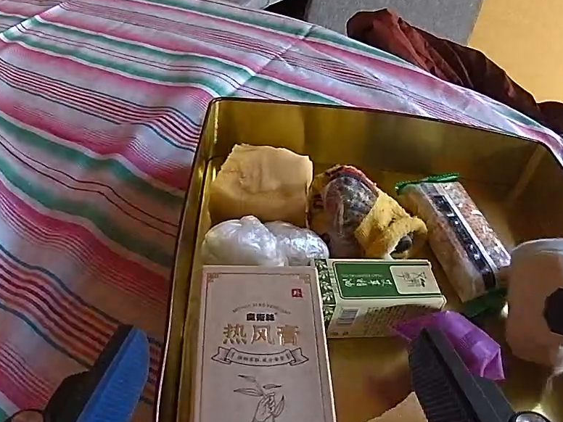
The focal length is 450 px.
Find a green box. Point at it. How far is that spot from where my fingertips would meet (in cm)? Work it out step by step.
Where the fingertips would meet: at (276, 328), depth ≈ 13.1 cm
Green box: at (366, 295), depth ≈ 22.0 cm
Forward = object depth - fingertip depth = 22.0 - 13.1 = 8.9 cm
Right of the fingertips ≈ 4.5 cm
Down from the fingertips ≈ 0.7 cm
Total distance = sqrt(forward^2 + right^2 + down^2) = sqrt(8.9^2 + 4.5^2 + 0.7^2) = 10.0 cm
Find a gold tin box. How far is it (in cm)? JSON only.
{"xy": [527, 197], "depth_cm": 34.3}
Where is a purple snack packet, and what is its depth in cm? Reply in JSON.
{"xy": [479, 351], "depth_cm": 19.0}
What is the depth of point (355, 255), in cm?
25.1
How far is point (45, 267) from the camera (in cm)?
23.7
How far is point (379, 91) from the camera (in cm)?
44.3
